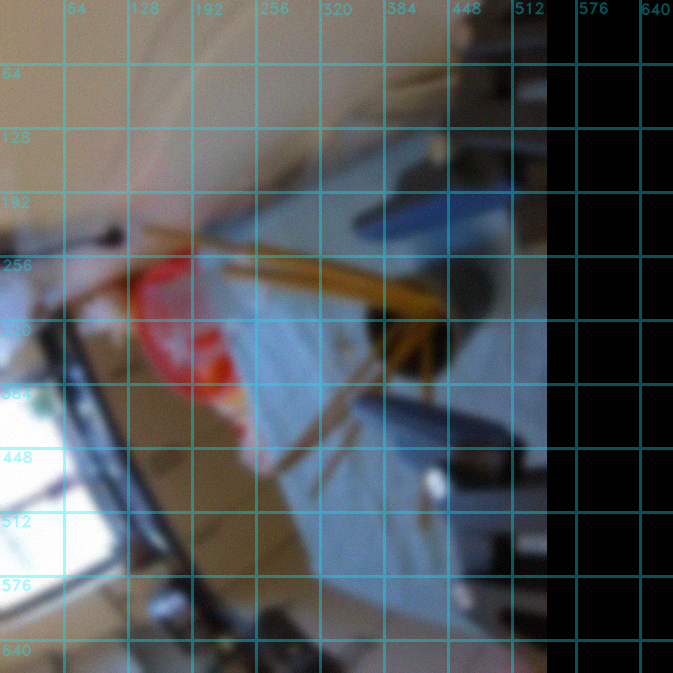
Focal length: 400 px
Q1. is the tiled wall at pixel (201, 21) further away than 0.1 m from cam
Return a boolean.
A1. True

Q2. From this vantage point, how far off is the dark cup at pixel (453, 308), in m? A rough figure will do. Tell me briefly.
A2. I'd estimate 0.26 m.

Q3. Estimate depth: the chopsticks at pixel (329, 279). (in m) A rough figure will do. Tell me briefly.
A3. The camera is 0.26 m from the chopsticks at pixel (329, 279).

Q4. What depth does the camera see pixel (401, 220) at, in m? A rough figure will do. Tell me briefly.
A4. About 0.10 m.

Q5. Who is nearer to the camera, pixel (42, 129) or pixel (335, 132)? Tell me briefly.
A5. That's pixel (42, 129).

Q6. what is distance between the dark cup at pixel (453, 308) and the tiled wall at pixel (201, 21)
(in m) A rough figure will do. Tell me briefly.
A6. Approximately 0.28 m.

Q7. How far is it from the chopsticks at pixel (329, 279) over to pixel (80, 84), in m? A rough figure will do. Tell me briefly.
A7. It comes to 0.24 m.

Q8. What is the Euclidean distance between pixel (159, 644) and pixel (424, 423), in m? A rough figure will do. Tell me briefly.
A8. That's roughly 2.60 m.

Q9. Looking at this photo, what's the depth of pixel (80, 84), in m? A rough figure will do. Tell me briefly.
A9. 0.23 m or so.

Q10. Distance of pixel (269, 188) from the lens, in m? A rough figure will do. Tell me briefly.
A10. Depth: 0.83 m.

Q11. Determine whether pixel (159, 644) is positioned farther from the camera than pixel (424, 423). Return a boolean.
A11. True

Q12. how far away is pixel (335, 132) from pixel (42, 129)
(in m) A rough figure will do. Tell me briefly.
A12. Straight line: 0.43 m.

